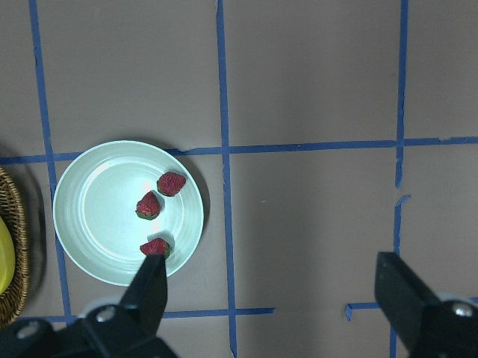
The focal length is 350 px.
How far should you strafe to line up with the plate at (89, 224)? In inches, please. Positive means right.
-9.0
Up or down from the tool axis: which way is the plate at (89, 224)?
down
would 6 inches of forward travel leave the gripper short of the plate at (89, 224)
yes
